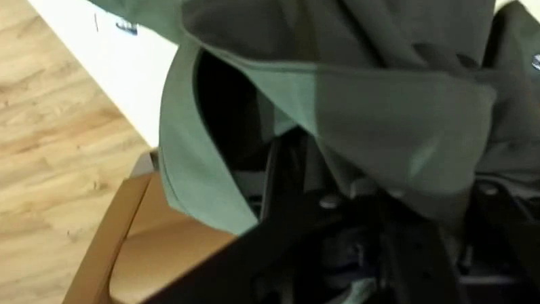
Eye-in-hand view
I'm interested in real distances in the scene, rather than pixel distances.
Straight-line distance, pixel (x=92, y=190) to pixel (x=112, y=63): 96.8 centimetres.
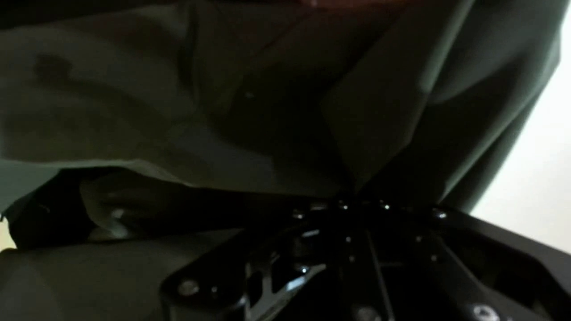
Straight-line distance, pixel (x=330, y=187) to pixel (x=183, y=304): 9.3 centimetres.
